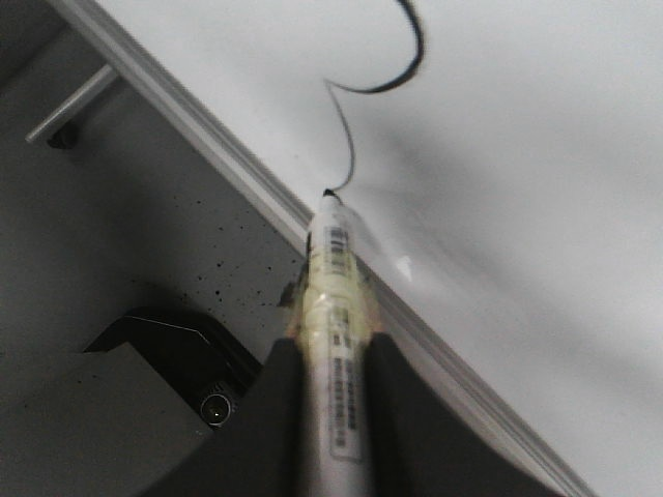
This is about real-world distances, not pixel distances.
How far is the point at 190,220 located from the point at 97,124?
0.995 feet

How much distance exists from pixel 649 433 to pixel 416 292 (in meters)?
0.078

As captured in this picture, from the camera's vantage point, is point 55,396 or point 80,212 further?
point 80,212

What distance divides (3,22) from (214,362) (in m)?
0.772

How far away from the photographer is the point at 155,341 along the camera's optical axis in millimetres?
915

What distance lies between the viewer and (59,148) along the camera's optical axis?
1115 millimetres

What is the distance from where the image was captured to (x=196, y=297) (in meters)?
1.040

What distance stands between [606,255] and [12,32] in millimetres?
1223

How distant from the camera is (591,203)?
12.2cm

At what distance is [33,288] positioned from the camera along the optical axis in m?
1.076

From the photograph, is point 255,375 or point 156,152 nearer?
point 255,375

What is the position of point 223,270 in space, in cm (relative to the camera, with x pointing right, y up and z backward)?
(-23.1, -6.8, -104.3)

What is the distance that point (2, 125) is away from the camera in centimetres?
113.1

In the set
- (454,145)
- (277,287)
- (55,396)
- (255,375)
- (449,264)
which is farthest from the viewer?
(277,287)

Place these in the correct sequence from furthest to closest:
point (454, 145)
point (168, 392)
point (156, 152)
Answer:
point (156, 152)
point (168, 392)
point (454, 145)

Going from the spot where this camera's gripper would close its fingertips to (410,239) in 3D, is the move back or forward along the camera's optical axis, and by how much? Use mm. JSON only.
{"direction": "forward", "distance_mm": 49}

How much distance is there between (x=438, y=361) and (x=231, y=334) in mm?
882

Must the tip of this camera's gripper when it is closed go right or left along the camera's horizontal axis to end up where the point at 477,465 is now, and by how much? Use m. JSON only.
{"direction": "right", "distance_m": 0.018}

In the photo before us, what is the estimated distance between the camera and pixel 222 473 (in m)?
0.066

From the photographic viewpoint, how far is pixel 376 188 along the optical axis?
16.5cm

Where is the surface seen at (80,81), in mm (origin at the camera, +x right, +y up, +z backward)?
(-563, 345, -1129)

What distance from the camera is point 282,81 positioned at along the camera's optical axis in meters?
0.168

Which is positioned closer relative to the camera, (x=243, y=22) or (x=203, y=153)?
(x=243, y=22)

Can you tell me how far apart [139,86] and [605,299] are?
7.44 inches

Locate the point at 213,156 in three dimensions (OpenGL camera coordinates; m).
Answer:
(-0.049, 0.033, -0.206)

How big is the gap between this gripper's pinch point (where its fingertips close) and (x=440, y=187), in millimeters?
64

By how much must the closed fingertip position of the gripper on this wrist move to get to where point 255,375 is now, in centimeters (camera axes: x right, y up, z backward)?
(-15.3, -22.8, -84.4)
